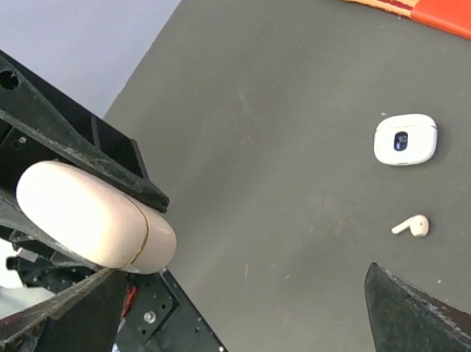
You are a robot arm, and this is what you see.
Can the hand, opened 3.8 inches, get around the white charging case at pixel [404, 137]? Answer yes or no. yes
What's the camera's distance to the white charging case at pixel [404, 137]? 372 millimeters
